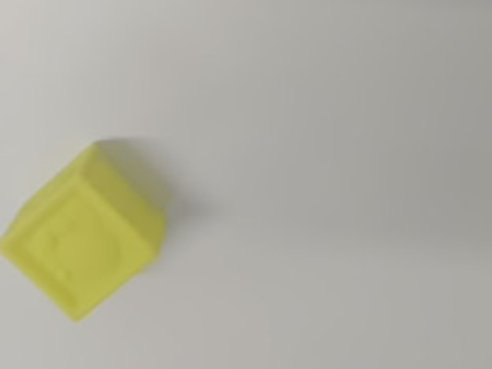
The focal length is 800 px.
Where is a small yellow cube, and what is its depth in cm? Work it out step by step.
Position in the image: (87, 231)
Opposite edges: (35, 282), (136, 188)
Size in pixels = √((136 − 35)² + (282 − 188)²) = 138 px
Actual size ≈ 6.6 cm
Depth = focal length × actual size / size in pixels = 800 × 6.6 / 138 = 38.3 cm
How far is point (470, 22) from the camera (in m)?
0.387
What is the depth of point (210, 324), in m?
0.436
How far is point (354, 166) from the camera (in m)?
0.408
